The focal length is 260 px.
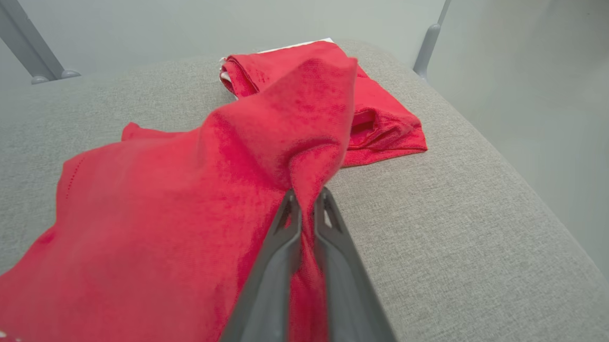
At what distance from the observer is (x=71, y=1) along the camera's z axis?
0.477 meters

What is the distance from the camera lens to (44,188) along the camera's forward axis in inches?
7.61

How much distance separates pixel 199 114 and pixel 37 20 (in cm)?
54.3

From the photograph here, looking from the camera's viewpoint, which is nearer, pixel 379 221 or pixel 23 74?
pixel 379 221

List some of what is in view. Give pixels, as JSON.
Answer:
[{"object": "cloth", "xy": [213, 206]}]

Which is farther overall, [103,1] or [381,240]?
[103,1]

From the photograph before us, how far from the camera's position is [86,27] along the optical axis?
517 millimetres

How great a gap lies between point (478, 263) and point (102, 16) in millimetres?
734

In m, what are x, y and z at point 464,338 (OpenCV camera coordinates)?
(0.094, 0.099, 0.152)

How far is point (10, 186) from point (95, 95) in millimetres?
120

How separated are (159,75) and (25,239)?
0.680ft

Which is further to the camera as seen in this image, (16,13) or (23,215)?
(16,13)

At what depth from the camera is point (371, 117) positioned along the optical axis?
237mm

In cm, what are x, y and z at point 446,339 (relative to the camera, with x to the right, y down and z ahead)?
(8.3, 9.9, 15.2)

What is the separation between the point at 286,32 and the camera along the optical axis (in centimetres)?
64.3

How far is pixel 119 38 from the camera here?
55.0 centimetres

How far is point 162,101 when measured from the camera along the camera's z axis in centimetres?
26.6

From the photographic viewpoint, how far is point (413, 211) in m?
0.206
